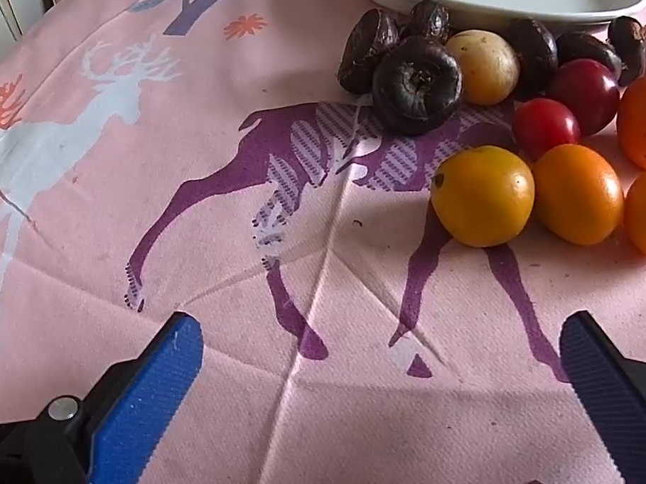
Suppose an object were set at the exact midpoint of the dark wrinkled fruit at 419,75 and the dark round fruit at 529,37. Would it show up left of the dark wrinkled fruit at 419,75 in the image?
No
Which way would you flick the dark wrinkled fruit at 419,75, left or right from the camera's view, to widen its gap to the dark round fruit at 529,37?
Left
